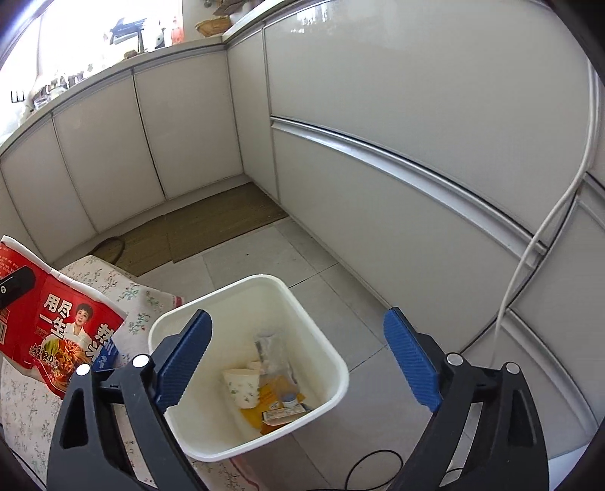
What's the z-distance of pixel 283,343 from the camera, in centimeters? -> approx. 41.2 cm
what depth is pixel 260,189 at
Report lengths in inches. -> approx. 43.6 in
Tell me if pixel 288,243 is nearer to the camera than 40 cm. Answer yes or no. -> no
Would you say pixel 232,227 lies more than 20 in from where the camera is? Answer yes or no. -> yes
